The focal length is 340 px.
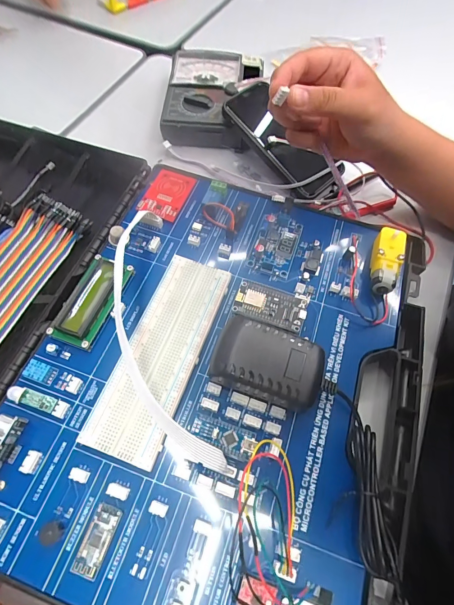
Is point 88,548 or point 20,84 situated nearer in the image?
point 88,548

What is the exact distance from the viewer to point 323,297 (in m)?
0.299

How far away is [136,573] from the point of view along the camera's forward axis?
20.7 centimetres

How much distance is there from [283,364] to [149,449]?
0.108m

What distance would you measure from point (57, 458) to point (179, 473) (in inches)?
3.35

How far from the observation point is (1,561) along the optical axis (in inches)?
8.04

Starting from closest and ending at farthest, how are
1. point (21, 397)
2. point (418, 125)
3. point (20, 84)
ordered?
point (21, 397)
point (418, 125)
point (20, 84)

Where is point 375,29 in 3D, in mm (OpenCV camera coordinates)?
(261, -479, 593)

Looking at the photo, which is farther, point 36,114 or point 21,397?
point 36,114

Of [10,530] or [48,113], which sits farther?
[48,113]

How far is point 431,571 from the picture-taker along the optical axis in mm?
289

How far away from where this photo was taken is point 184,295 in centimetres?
28.4

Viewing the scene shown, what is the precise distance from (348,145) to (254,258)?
0.126 m

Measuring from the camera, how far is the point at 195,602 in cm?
20.2

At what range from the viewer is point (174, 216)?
33.3cm

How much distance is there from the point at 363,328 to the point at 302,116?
180 mm

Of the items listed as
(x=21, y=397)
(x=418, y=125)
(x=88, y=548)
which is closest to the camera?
(x=88, y=548)

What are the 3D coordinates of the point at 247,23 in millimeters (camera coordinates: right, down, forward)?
(31, -427, 517)

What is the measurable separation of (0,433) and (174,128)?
358 mm

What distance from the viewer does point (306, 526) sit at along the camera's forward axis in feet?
0.729

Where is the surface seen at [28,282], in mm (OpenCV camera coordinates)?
(-190, -20, 324)

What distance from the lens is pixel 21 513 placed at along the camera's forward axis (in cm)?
21.7

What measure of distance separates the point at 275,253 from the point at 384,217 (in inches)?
6.34
